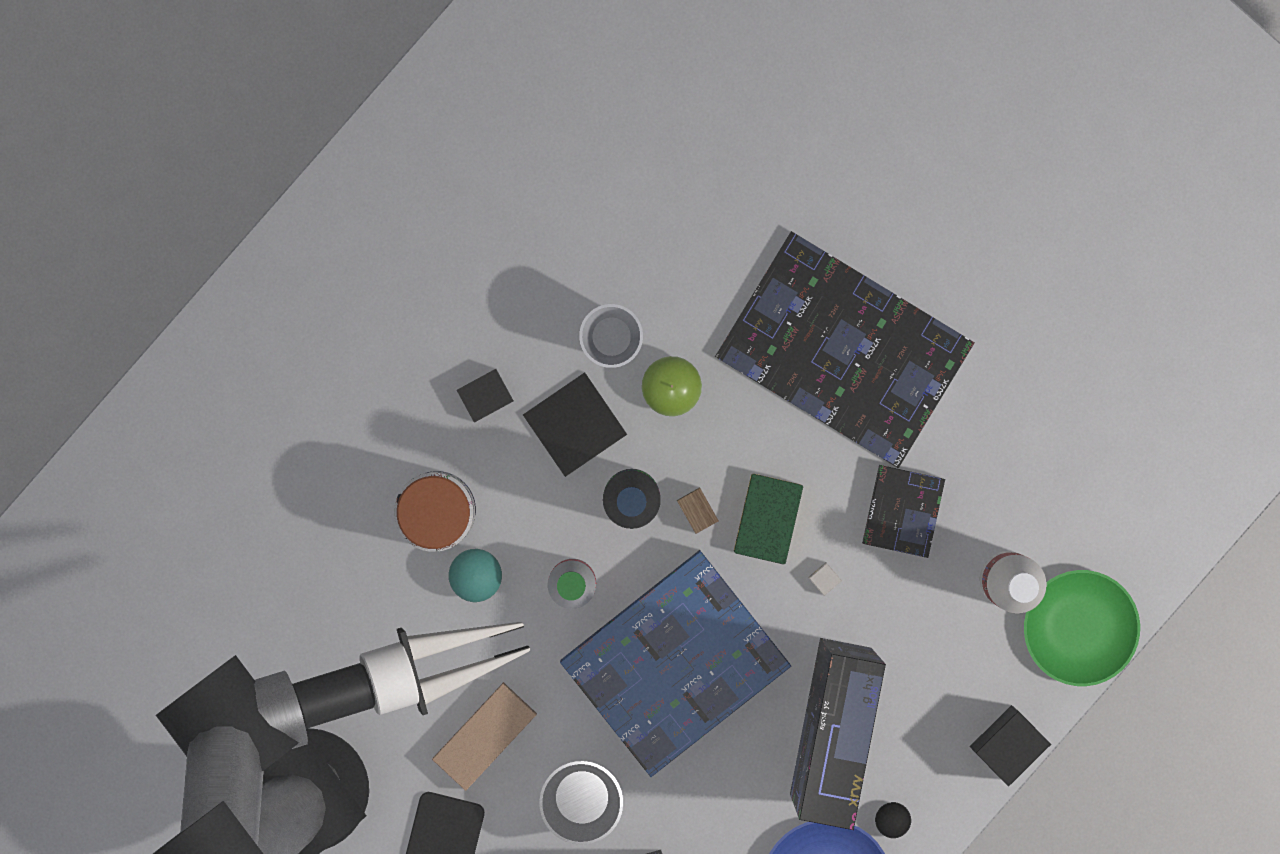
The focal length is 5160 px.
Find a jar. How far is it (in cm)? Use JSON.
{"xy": [434, 511], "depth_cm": 535.5}
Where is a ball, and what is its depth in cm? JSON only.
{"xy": [475, 575], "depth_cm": 541.2}
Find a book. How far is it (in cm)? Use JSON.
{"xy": [844, 349], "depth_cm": 545.2}
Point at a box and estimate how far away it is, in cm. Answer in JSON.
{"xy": [837, 733], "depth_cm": 514.8}
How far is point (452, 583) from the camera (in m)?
5.428
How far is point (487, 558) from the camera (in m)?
5.424
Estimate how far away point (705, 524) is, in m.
5.431
